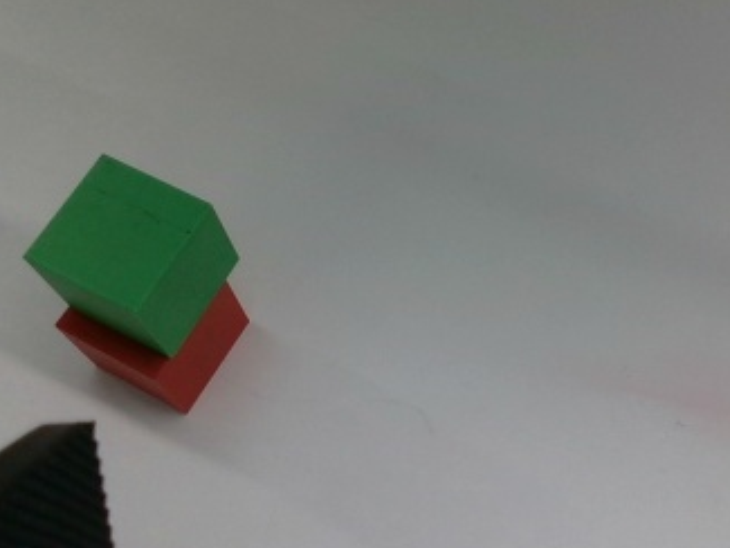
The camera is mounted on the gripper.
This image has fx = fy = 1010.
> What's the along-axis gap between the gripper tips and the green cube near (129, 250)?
~25.0 cm
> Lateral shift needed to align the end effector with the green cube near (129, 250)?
left: 12.5 cm
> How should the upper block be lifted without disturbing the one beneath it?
Grip opposite sides and lift straight up.
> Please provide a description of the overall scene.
A green block rests on top of a red block on a plain, pale surface. The stack is on the left side of the view, and part of a dark, ridged gripper finger appears in the lower left corner. The remainder of the surface is largely empty.
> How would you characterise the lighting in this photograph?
The lighting is soft and somewhat dim, with only faint shadows on the surface.
